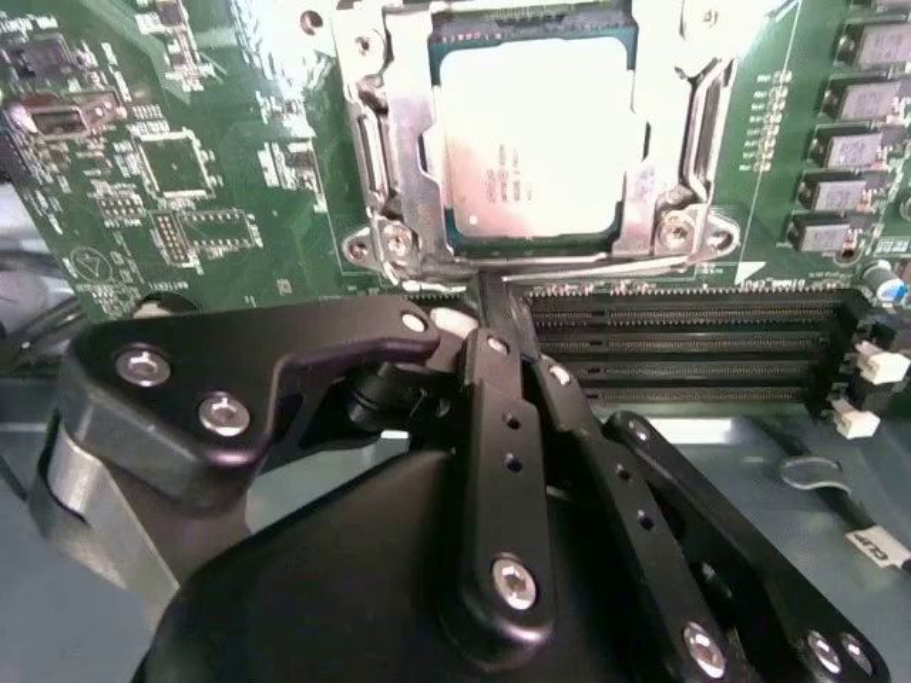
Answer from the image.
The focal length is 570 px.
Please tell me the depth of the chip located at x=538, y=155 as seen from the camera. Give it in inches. The camera is 5.1 in from the chip located at x=538, y=155.
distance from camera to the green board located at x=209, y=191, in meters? The green board located at x=209, y=191 sits about 0.153 m away.
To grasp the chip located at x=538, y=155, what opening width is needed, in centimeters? Just about 4.4 cm.
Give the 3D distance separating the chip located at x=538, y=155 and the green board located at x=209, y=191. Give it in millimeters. I get 89 mm.
